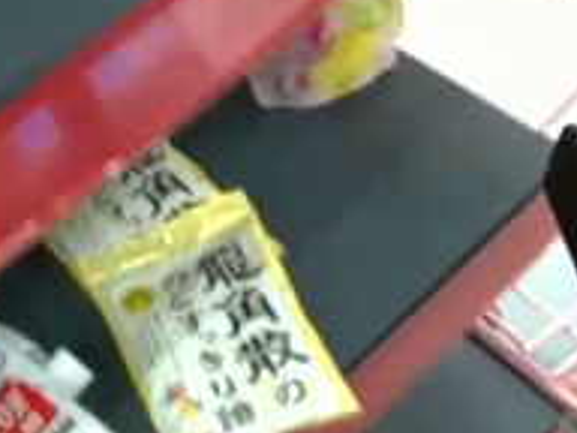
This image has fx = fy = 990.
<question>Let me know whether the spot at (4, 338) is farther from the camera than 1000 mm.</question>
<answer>No.</answer>
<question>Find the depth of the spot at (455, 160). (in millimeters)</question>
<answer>779 mm.</answer>
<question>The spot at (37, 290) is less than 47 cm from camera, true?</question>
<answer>No.</answer>
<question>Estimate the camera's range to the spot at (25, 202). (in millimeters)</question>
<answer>308 mm.</answer>
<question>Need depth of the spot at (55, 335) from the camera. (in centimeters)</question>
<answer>71 cm.</answer>
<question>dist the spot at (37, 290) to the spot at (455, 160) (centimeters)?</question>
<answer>33 cm.</answer>
